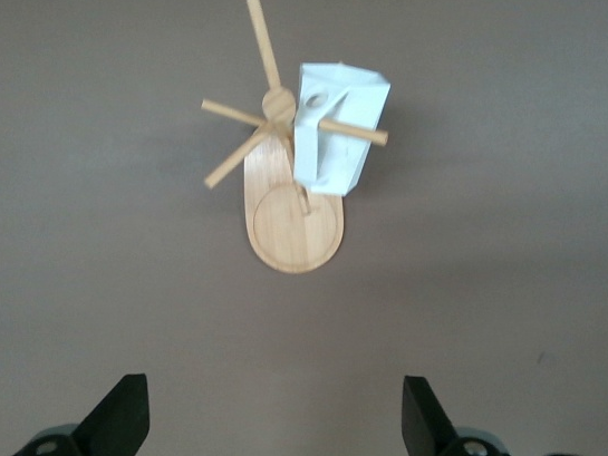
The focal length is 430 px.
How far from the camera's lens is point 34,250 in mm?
627

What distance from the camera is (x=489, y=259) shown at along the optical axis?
633mm

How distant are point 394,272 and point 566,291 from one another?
26.0 centimetres

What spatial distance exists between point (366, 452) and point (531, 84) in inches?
23.57

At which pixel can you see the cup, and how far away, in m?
(333,156), 0.376 m

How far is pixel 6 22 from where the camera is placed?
0.592 meters

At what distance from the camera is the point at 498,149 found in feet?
2.022

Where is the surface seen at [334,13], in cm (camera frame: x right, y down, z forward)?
(4.1, -29.2, 59.5)

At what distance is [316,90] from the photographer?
1.158 feet

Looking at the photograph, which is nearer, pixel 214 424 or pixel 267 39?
pixel 267 39

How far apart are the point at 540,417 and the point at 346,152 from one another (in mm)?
567

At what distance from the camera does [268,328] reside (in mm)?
642

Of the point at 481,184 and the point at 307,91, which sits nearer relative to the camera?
the point at 307,91

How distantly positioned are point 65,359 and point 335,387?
0.413 m

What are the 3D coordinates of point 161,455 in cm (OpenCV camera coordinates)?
(-22.4, 35.8, 66.5)

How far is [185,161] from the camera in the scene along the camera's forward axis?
2.016 ft

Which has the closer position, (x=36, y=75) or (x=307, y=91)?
(x=307, y=91)

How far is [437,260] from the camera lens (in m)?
0.633
